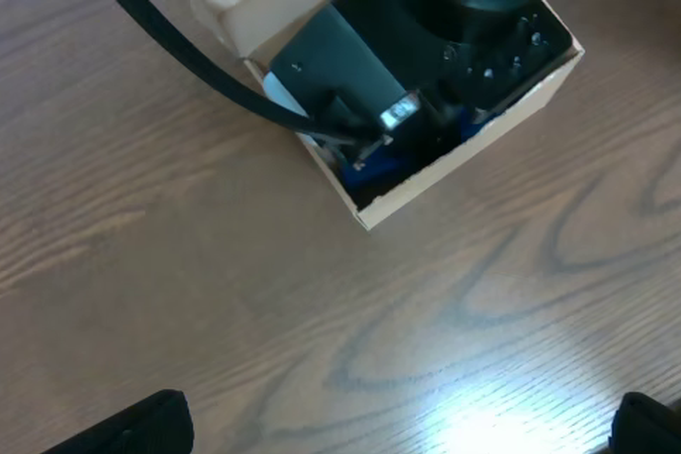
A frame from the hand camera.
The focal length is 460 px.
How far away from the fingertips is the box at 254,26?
Approximately 30.8 cm.
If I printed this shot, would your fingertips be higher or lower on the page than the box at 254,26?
Lower.
